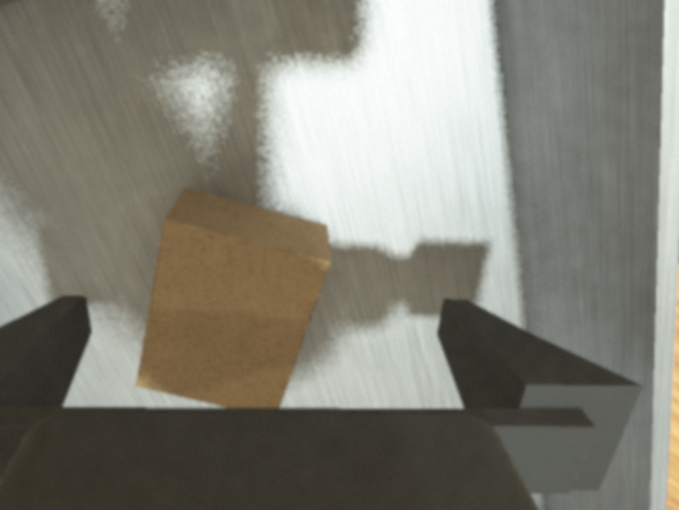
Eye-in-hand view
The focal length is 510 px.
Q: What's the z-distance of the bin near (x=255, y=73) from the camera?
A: 162 millimeters
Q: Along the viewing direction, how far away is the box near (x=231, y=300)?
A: 162 millimeters
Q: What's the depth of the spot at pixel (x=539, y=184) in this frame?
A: 161 millimeters
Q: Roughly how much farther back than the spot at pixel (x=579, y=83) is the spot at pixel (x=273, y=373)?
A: 55 millimeters
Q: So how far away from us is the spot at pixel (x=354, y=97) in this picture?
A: 168 millimeters
